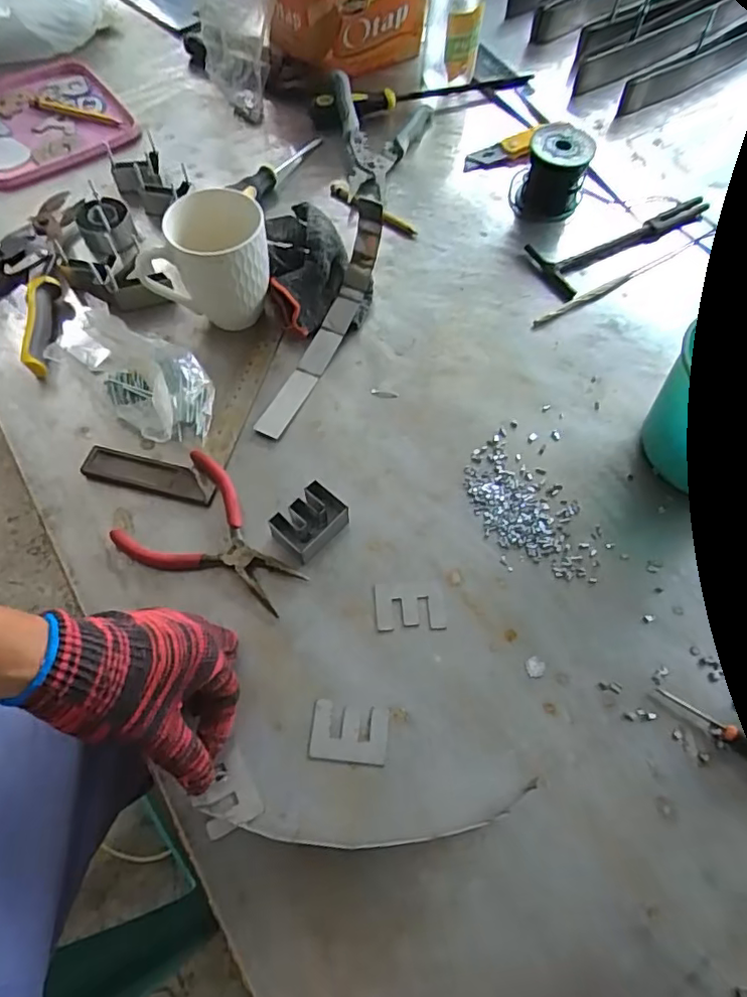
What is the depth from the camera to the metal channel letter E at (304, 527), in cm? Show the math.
Edges: (282, 546), (336, 496)
True size across the line of sight ≈ 5.9 cm
Size in the image = sqrt((336 - 282)^2 + (546 - 496)^2) = 74 px
Focal length ≈ 570 px
Depth = focal length * true size / size in the image = 570 * 5.9 / 74 = 45.4 cm
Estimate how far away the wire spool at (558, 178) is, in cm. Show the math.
Edges: (571, 124), (537, 222)
True size across the line of sight ≈ 11.5 cm
Size in the image = sqrt((571 - 537)^2 + (222 - 124)^2) = 104 px
Depth = focal length * true size / size in the image = 570 * 11.5 / 104 = 63.0 cm
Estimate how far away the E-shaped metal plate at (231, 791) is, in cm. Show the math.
Edges: (223, 751), (257, 818)
True size across the line of sight ≈ 5.0 cm
Size in the image = sqrt((257 - 223)^2 + (818 - 751)^2) = 75 px
Depth = focal length * true size / size in the image = 570 * 5.0 / 75 = 38.0 cm
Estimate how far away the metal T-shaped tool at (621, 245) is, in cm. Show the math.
Edges: (527, 256), (708, 206)
True size across the line of sight ≈ 20.7 cm
Size in the image = sqrt((708 - 527)^2 + (256 - 206)^2) = 188 px
Depth = focal length * true size / size in the image = 570 * 20.7 / 188 = 62.8 cm
